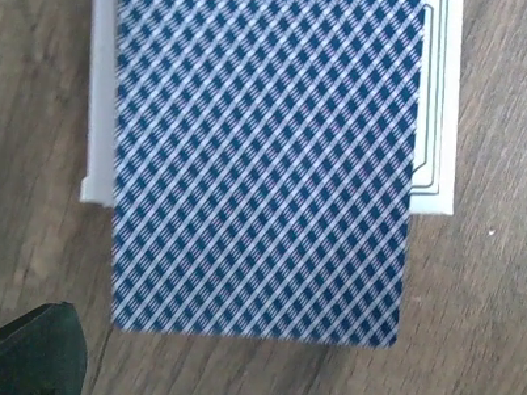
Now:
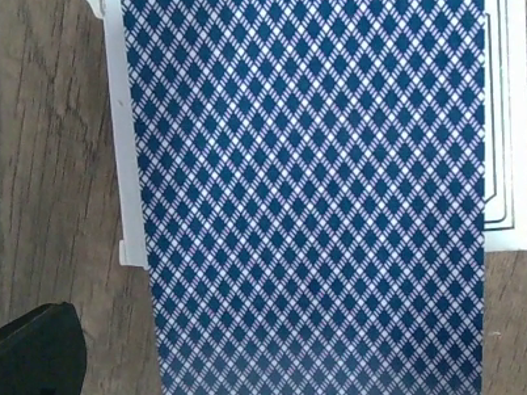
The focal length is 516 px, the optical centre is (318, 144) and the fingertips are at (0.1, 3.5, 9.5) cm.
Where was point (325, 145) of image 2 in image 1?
[284, 93]
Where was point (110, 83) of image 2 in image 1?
[93, 31]
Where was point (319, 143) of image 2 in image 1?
[279, 91]
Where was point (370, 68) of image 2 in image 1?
[328, 32]
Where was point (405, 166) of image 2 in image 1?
[351, 117]
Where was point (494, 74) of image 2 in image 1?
[433, 54]
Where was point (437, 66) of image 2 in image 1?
[384, 35]
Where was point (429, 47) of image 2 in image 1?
[379, 19]
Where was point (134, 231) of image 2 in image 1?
[101, 170]
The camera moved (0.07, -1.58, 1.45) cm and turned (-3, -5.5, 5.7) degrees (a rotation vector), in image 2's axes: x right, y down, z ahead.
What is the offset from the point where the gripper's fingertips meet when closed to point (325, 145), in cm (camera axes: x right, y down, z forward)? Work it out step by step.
Match in image 1: (284, 93)
Lens distortion: small
Corrected for the turn = (284, 93) rotated by (3, 5.5, -5.7) degrees = (327, 67)
Parallax in y = 67 - 145 = -78 px
Pixels from centre = 67 - 144 = -77 px
Depth = (focal length · move down - pixels from centre · move ahead) / parallax = (516 · (-1.58) - (-77) · 1.45) / (-78) = (-815.28 - (-111.65)) / (-78) = -703.63 / (-78) = 9.0 cm
Right of the camera = (x - centre x) · depth / focal length = (325 - 318) · 9.0 / 516 = 0.1 cm
Down from the camera = (y - centre y) · depth / focal length = (145 - 144) · 9.0 / 516 = 0.0 cm
From the fingertips = (right, down, depth) - fingertips = (0.1, 0.0, 9.0) - (0.1, 3.5, 9.5) = (0.0, -3.5, -0.5) cm
Would closing now pinch that exact spot? no
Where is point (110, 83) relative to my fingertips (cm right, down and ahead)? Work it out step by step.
Match in image 1: (93, 31)
Lens distortion: small
Corrected for the turn = (93, 31) rotated by (3, 5.5, -5.7) degrees = (136, 27)
Parallax in y = 27 - 83 = -56 px
Pixels from centre = 27 - 144 = -117 px
Depth = (focal length · move down - pixels from centre · move ahead) / parallax = (516 · (-1.58) - (-117) · 1.45) / (-56) = (-815.28 - (-169.65)) / (-56) = -645.63 / (-56) = 11.5 cm
Right of the camera = (x - centre x) · depth / focal length = (110 - 318) · 11.5 / 516 = -4.6 cm
Down from the camera = (y - centre y) · depth / focal length = (83 - 144) · 11.5 / 516 = -1.4 cm
From the fingertips = (right, down, depth) - fingertips = (-4.6, -1.4, 11.5) - (0.1, 3.5, 9.5) = (-4.7, -4.9, 2.0) cm
Would closing now pinch that exact spot? no
